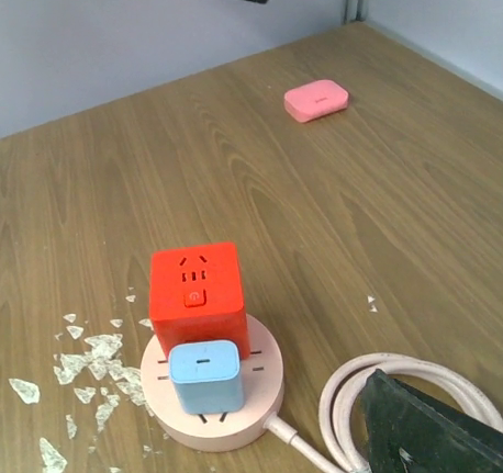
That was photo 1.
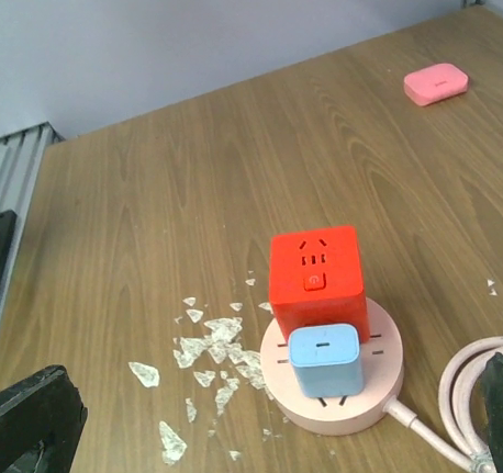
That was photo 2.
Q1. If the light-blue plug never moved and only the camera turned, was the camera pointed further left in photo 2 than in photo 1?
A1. yes

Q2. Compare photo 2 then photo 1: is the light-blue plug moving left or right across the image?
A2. left

